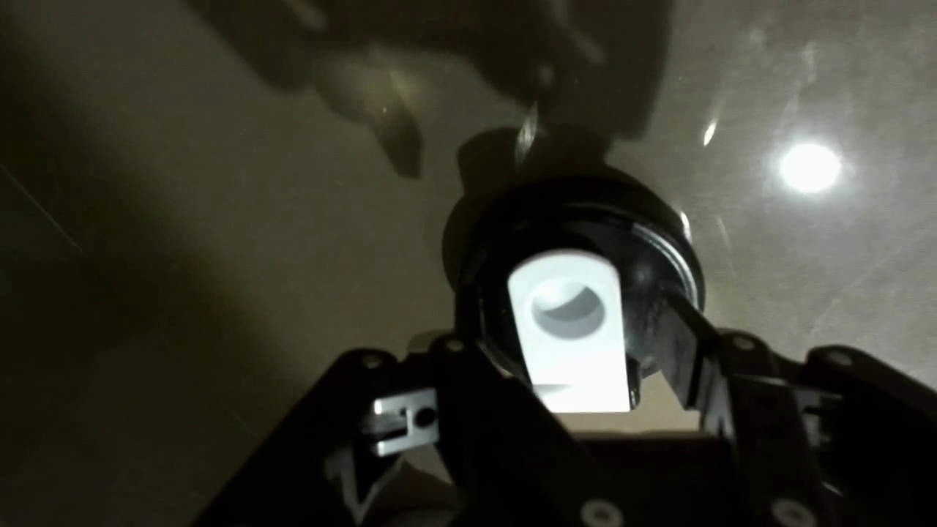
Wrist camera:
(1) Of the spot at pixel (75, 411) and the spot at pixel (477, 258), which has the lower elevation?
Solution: The spot at pixel (477, 258)
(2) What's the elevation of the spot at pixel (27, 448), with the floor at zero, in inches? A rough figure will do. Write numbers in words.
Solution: Three inches
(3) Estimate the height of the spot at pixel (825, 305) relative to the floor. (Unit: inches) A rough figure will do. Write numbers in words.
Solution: Zero inches
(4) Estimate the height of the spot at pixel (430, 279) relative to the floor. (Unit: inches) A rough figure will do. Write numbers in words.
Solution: Zero inches
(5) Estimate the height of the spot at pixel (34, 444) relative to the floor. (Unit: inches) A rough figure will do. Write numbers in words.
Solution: Three inches
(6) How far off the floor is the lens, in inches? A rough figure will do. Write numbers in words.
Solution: Seven inches
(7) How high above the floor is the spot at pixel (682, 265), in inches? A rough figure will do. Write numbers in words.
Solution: One inch
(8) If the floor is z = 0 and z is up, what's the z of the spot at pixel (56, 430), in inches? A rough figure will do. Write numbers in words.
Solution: Three inches
